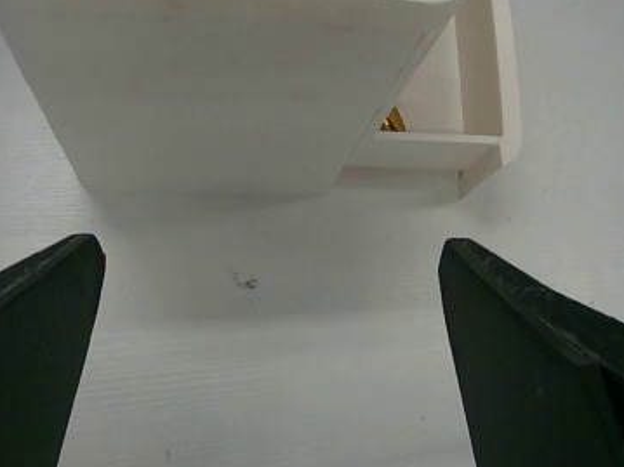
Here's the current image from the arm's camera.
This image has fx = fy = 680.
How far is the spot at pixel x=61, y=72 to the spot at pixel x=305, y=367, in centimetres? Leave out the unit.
25.1
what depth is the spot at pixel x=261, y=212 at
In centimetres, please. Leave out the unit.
47.6
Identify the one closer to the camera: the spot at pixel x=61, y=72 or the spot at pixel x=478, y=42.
spot at pixel x=61, y=72
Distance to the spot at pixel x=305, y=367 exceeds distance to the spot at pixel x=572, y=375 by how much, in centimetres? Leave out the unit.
37.2
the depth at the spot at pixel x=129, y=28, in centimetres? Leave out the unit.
25.9
